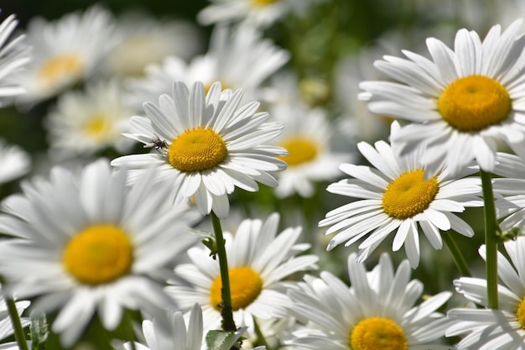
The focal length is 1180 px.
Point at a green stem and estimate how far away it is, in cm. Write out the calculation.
Location: (490, 239)
Edge pixels: (486, 172), (493, 308)
Apparent size = √((493 − 486)² + (308 − 172)²) = 136 px
Actual size ≈ 4.0 cm
Depth = focal length × actual size / apparent size = 1180 × 4.0 / 136 = 34.7 cm
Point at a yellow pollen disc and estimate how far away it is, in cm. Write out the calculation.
Location: (474, 103)
Edge pixels: (438, 106), (510, 101)
Apparent size = √((510 − 438)² + (106 − 101)²) = 72 px
Actual size ≈ 2.1 cm
Depth = focal length × actual size / apparent size = 1180 × 2.1 / 72 = 34.4 cm
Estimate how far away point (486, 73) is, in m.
0.362
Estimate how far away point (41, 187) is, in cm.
32.8
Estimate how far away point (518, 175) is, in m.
0.379
